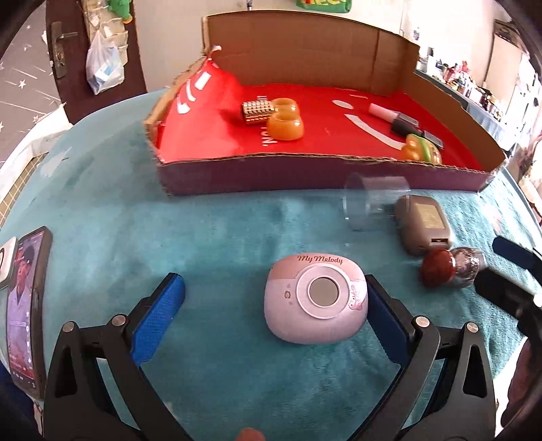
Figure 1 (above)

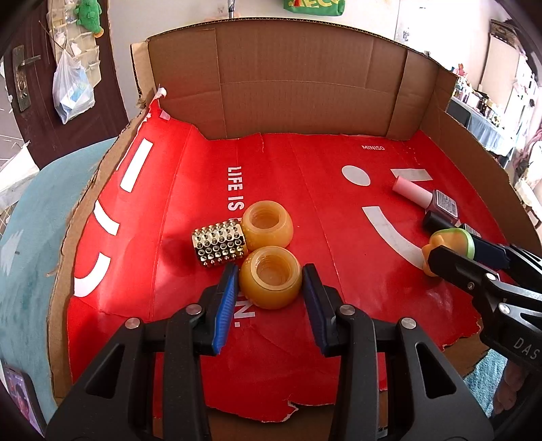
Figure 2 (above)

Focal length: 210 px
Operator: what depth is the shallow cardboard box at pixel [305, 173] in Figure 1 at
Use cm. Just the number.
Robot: 13.2
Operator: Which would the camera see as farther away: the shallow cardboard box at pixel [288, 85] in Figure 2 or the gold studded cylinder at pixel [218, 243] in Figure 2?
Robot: shallow cardboard box
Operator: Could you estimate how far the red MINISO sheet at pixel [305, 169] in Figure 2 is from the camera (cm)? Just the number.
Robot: 19.3
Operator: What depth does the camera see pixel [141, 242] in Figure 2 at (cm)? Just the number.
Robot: 11.4
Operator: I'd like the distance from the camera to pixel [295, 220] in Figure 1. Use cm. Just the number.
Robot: 13.8
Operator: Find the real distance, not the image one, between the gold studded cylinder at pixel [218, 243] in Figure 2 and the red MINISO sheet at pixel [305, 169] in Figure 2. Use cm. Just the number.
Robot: 11.5
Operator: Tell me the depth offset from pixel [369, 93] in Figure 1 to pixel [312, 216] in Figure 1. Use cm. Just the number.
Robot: -17.2
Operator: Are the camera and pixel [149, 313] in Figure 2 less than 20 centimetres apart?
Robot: Yep.
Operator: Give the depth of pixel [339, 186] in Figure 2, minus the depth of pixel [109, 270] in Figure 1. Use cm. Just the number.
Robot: 7.3
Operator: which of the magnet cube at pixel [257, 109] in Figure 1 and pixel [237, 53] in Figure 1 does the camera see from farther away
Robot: pixel [237, 53] in Figure 1
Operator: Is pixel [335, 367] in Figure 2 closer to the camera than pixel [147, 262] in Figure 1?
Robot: Yep.
